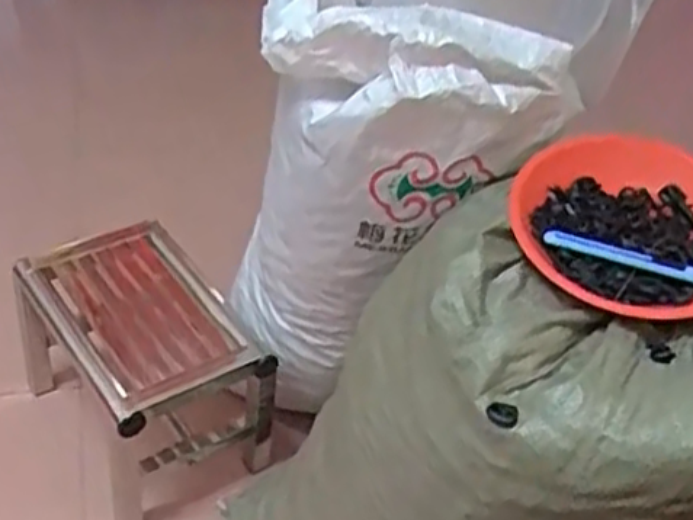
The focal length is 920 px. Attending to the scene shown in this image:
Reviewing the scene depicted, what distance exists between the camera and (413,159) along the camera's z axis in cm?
80.9

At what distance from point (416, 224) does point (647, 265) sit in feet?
0.729

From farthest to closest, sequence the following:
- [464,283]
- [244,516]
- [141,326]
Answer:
[141,326]
[244,516]
[464,283]

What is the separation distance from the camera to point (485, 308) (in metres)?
0.720

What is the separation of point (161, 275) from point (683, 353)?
75.8 cm

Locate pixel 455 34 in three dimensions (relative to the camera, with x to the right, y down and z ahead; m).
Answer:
(0.093, -0.193, 0.786)

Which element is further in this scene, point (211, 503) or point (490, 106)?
point (211, 503)

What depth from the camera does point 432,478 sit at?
2.374 feet

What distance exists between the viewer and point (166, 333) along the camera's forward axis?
1326mm

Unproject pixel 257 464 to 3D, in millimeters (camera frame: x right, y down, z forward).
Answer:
(-117, 270, 1217)

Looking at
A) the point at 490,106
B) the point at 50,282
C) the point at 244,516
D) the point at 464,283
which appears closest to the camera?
the point at 464,283

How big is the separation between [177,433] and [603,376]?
580 millimetres

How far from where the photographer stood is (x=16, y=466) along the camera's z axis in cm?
136.4

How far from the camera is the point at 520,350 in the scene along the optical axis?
67.4cm

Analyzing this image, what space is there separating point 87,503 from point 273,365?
18.72 inches

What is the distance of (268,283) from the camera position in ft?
3.389

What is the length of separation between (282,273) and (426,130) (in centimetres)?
28.4

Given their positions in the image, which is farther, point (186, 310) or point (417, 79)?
point (186, 310)

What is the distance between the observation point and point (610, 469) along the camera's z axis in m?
0.644

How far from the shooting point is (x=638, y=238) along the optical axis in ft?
2.464

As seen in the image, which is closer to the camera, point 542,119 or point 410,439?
point 410,439

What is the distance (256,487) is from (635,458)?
553 mm

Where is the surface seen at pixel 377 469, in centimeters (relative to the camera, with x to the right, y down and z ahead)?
(2.6, 17.6, 77.3)
